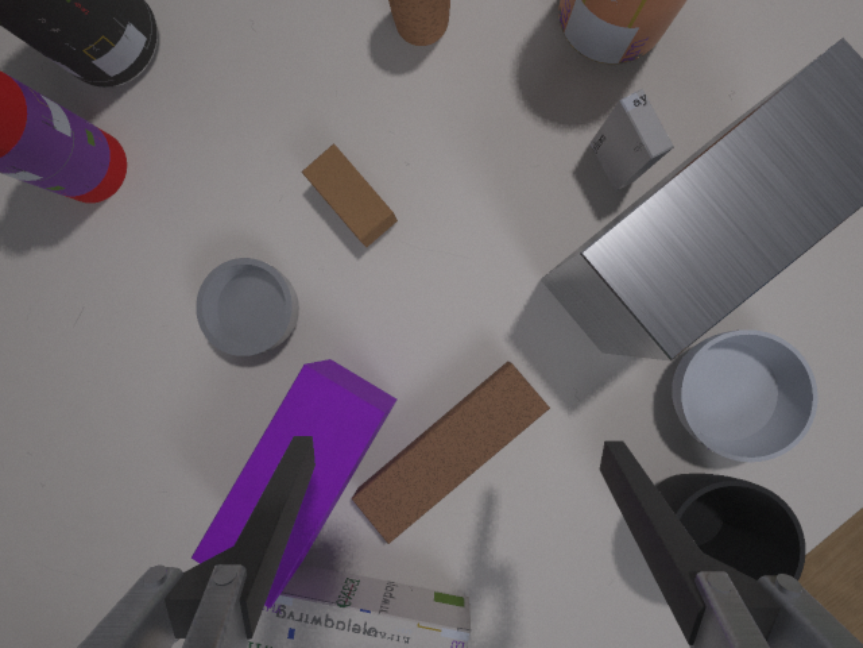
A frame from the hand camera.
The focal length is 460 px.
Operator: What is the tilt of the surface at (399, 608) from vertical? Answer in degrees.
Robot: 0
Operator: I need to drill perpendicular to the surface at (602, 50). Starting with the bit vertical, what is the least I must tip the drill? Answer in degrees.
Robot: 90
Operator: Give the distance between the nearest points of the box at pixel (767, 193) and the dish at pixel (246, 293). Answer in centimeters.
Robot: 15
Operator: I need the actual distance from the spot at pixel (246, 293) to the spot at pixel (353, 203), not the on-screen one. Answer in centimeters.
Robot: 9
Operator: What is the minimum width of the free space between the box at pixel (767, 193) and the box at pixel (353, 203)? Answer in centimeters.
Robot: 9
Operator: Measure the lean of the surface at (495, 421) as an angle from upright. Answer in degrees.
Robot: 90
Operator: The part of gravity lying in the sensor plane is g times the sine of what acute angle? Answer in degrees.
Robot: 3
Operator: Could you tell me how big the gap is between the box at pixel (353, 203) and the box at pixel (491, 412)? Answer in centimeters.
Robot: 11
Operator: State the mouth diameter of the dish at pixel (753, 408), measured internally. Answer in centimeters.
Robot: 7
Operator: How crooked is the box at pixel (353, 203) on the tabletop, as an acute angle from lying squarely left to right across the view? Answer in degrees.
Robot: 50
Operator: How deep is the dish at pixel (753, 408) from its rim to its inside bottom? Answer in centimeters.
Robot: 2
